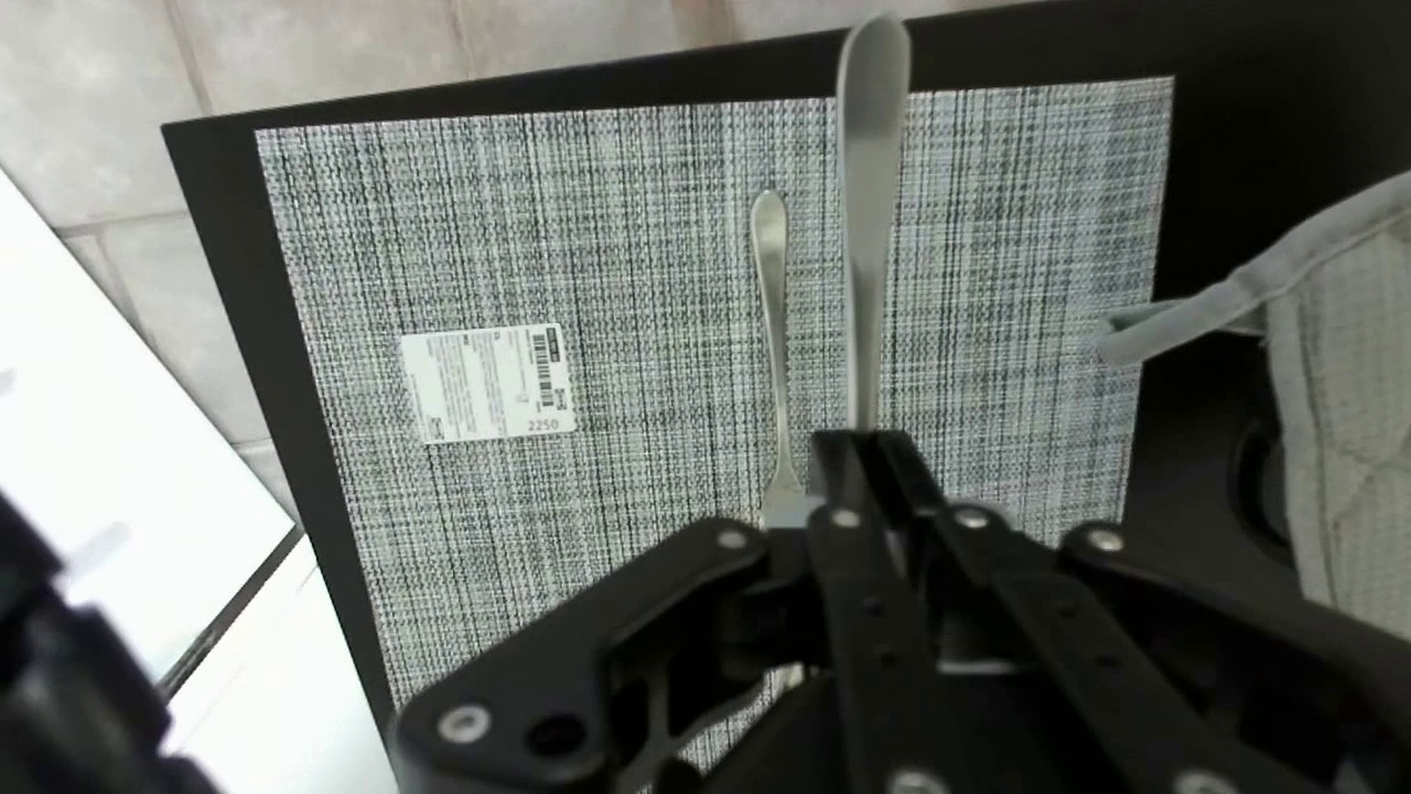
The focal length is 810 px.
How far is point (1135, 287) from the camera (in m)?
0.319
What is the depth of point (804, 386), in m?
0.325
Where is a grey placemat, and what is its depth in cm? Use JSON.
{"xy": [487, 222], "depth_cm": 29.4}
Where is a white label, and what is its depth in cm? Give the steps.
Position in the image: (487, 376)
Edges: (411, 390), (568, 377)
Size in pixels = √((568 − 411)² + (390 − 377)²) = 158 px
Actual size ≈ 6.0 cm
Distance from the camera = focal length × actual size ÷ size in pixels = 810 × 6.0 ÷ 158 = 30.8 cm
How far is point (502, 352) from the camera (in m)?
0.311
